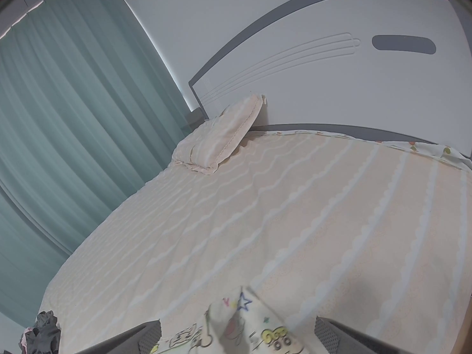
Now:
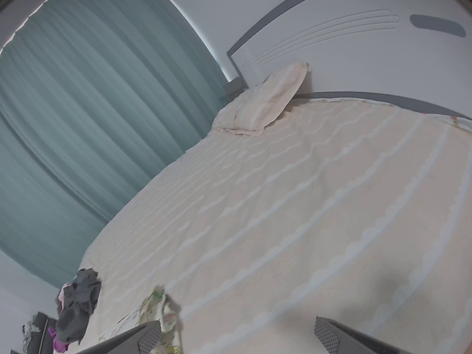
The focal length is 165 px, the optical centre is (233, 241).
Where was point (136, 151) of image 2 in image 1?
[97, 182]
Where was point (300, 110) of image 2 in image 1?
[254, 145]
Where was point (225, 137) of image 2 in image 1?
[182, 172]
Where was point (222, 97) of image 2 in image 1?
[184, 127]
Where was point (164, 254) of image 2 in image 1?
[116, 309]
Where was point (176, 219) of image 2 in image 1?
[128, 268]
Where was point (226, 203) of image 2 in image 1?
[173, 256]
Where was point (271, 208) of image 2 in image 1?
[214, 267]
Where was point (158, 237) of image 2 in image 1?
[111, 287]
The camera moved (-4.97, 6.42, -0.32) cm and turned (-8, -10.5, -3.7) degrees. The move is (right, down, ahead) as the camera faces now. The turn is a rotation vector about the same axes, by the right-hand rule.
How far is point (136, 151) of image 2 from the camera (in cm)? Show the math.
Same point in image 1: (97, 182)
Lens distortion: too large to triangulate
Depth by eye: about 121.2 cm
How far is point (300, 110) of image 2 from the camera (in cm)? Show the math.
Same point in image 1: (254, 145)
Lens distortion: too large to triangulate
Depth by eye: about 52.1 cm
